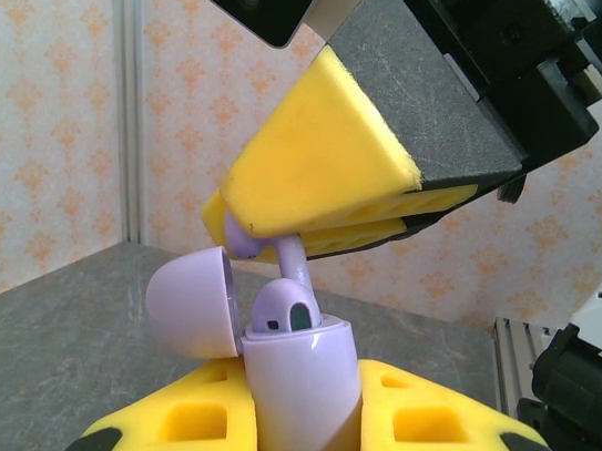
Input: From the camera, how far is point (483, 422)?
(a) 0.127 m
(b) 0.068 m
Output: b
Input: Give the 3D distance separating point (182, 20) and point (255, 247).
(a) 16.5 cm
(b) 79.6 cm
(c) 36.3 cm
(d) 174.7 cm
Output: b
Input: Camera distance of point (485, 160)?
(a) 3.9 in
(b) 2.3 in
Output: a
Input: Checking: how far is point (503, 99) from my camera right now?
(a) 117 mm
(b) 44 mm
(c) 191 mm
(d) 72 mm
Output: a
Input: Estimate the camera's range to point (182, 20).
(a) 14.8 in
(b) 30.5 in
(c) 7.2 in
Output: b
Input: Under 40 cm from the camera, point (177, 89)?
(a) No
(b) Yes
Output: a
